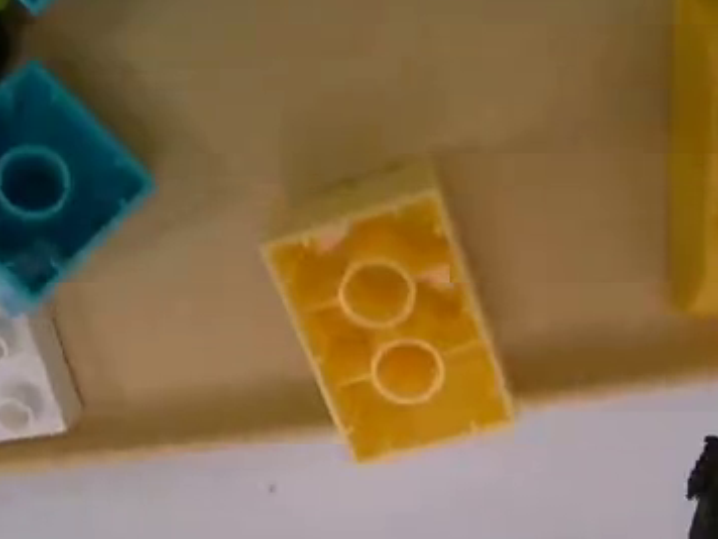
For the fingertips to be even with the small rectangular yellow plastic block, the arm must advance 0.05 meters.
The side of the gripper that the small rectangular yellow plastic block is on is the right.
